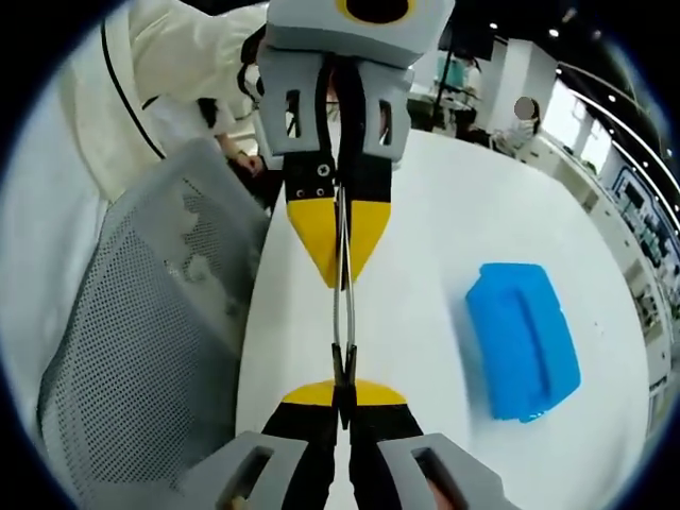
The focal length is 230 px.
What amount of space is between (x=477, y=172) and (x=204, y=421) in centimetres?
67.2

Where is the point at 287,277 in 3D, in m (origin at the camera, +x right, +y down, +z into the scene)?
(-0.060, 0.004, 0.242)

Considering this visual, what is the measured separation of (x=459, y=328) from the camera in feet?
0.702

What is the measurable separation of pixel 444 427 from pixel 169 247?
31.1 cm

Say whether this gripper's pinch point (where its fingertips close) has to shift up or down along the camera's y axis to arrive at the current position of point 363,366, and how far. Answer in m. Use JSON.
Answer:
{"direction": "down", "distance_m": 0.021}

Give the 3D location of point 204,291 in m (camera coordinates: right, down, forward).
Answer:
(-0.141, 0.018, 0.200)

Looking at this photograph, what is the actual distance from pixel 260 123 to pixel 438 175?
42.1 cm

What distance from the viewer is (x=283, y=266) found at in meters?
0.252

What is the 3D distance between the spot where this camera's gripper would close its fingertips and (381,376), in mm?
75

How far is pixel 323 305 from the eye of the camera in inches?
8.86

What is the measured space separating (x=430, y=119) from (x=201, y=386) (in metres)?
2.423

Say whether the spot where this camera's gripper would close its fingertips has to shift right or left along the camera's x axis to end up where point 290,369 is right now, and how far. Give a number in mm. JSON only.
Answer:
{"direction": "left", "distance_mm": 50}

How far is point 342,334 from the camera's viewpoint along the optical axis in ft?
0.683

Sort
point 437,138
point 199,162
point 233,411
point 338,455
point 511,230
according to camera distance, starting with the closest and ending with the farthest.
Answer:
point 338,455, point 233,411, point 199,162, point 511,230, point 437,138

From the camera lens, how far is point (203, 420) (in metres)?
0.148

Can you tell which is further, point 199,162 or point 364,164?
point 199,162

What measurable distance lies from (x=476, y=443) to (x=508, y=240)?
1.029ft

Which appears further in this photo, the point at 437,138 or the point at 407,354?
the point at 437,138

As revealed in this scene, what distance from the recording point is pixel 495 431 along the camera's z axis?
0.474 feet

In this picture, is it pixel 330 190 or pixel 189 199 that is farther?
pixel 189 199

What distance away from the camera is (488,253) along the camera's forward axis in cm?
28.1

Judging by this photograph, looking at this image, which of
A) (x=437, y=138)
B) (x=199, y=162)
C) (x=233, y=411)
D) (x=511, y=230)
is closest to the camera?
(x=233, y=411)

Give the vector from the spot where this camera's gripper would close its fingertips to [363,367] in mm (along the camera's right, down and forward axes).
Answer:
(16, 22, 65)

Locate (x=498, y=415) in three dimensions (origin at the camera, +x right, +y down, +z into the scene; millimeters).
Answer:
(151, 136, 144)

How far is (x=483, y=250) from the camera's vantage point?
0.932 ft

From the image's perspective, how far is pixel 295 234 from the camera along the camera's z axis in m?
0.281
